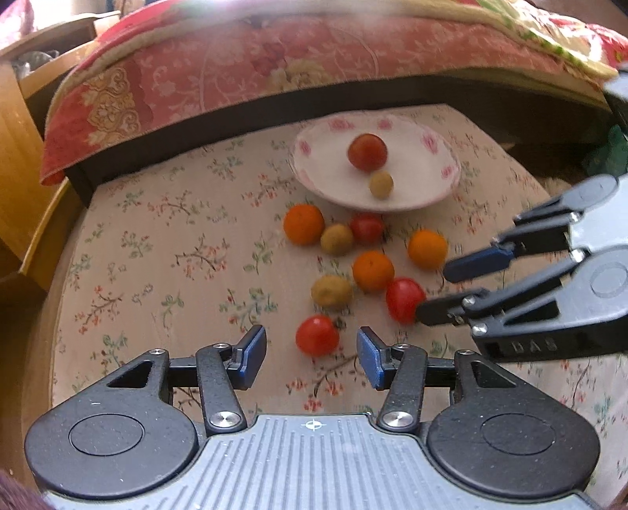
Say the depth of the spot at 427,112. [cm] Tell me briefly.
It's 39.1 cm away.

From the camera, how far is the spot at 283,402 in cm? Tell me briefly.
18.2 cm or so.

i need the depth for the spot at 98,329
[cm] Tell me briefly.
Estimated at 21.2 cm.

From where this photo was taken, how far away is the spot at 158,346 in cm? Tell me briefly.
Estimated at 20.6 cm.

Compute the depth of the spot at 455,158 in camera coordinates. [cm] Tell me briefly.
Roughly 27.1 cm.

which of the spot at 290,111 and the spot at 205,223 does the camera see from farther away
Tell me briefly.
The spot at 290,111 is deeper.

